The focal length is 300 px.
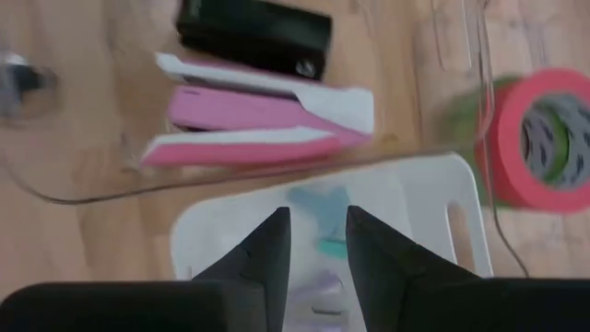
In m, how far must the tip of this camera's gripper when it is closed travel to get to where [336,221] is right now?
0.158

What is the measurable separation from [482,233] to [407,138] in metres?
0.108

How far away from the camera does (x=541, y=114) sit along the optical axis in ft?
0.872

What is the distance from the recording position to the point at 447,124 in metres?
0.286

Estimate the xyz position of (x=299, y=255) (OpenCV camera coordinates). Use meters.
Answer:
(0.005, 0.076, 0.256)

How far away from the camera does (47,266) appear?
8.93 inches

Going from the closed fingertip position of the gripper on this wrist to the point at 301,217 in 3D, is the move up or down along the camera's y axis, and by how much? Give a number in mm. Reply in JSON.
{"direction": "down", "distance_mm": 24}

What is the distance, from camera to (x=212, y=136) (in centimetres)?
21.4

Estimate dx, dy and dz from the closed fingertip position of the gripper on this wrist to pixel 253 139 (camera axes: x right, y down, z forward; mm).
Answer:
(-39, -39, 108)

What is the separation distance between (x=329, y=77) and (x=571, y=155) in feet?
0.727

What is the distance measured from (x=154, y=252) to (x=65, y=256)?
6.4 cm

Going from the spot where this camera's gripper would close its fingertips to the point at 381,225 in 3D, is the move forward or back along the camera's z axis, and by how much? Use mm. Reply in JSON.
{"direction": "back", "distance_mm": 21}

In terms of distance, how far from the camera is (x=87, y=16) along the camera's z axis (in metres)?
0.236

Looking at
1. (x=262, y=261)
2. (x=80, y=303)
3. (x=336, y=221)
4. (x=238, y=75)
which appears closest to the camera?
(x=80, y=303)

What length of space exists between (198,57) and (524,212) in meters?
0.358

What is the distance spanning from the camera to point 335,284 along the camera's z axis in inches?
10.04

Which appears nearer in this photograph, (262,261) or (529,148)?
(262,261)

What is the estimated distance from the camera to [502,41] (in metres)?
0.305

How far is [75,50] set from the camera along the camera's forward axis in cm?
23.4

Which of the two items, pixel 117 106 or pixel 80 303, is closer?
pixel 80 303

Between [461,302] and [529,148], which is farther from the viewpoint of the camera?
[529,148]

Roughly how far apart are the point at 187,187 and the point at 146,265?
0.234ft

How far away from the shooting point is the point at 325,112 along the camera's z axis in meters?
0.230

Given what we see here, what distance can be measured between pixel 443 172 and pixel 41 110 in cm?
31.1

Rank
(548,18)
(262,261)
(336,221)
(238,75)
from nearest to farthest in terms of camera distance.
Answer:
(262,261) < (238,75) < (336,221) < (548,18)

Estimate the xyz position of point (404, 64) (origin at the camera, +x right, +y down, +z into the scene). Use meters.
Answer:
(0.107, -0.099, 0.284)

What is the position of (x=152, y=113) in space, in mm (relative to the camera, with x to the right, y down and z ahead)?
(-115, -44, 243)
